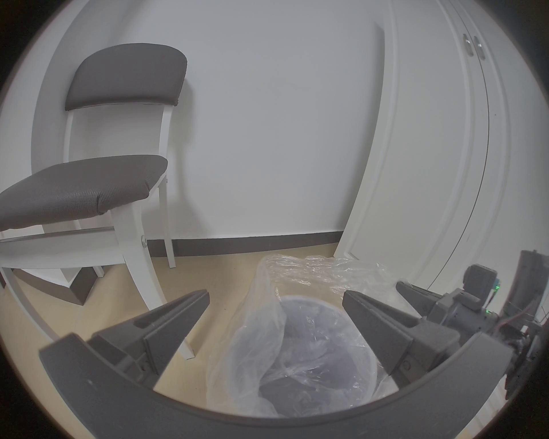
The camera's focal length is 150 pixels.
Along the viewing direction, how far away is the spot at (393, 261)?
Approx. 40.5 centimeters.
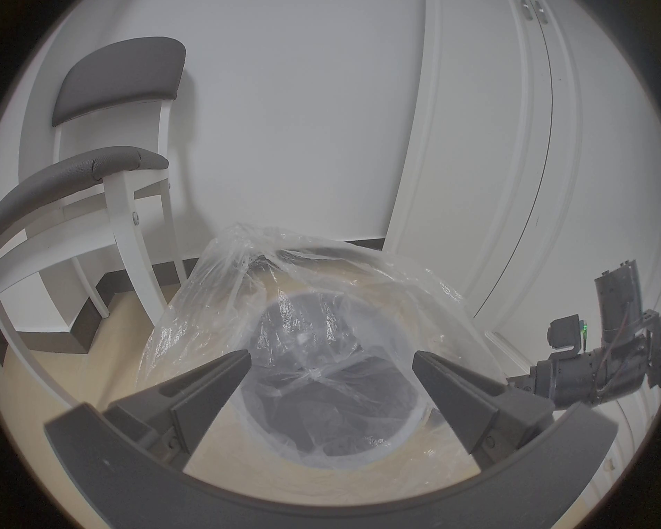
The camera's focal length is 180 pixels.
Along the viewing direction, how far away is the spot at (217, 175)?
Approx. 46.3 centimeters.
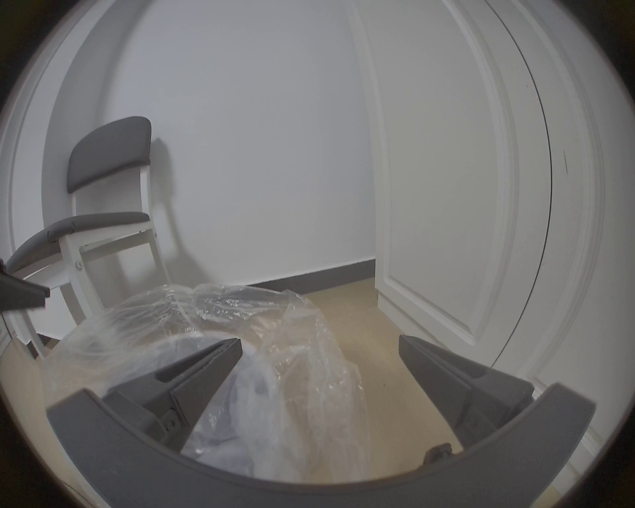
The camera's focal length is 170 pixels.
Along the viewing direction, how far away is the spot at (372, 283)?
Approx. 73.4 centimeters.
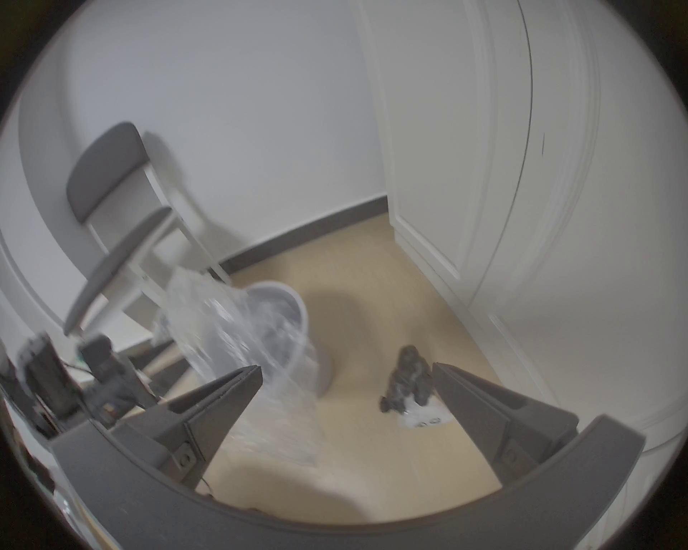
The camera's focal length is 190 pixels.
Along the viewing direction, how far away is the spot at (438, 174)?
Approx. 29.3 centimeters.
